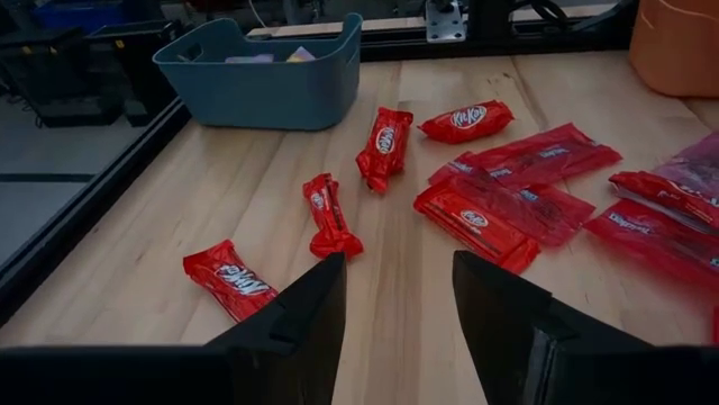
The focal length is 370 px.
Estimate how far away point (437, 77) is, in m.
0.445
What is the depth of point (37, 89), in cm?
223.1
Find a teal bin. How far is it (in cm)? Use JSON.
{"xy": [281, 95], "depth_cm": 34.9}
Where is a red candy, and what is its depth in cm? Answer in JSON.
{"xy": [216, 269], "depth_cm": 23.5}
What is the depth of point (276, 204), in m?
0.303
